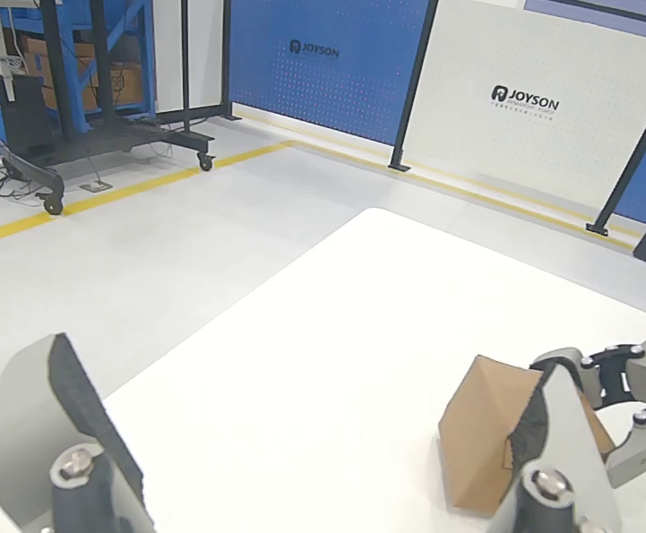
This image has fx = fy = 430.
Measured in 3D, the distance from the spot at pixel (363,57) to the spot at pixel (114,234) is 221 cm.
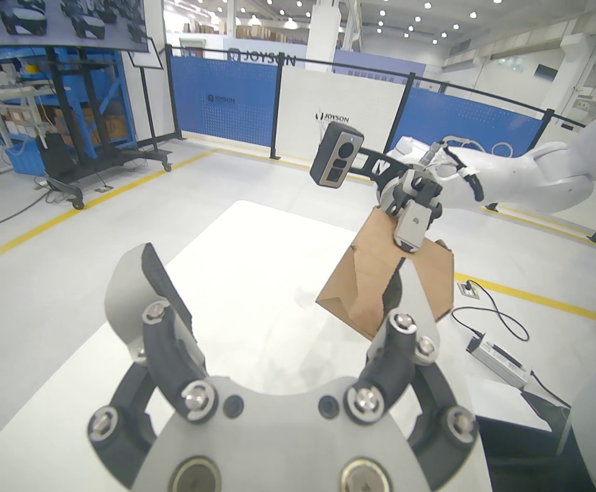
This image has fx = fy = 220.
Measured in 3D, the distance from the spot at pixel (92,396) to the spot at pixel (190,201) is 184 cm.
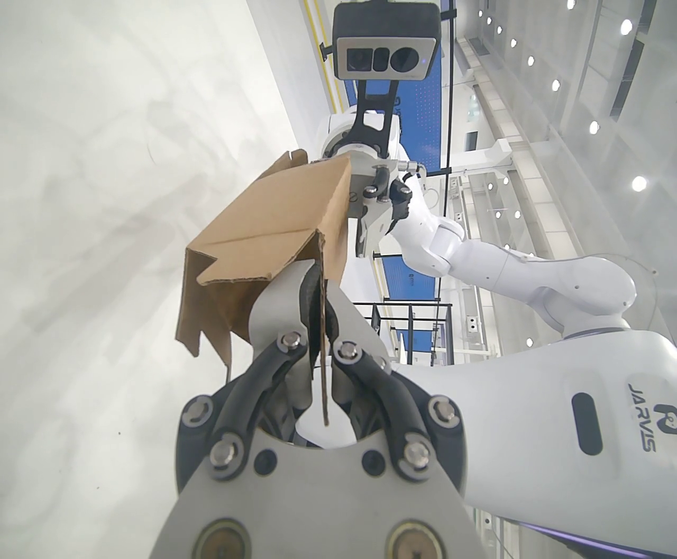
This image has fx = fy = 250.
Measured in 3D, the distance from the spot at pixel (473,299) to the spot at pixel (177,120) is 572 cm.
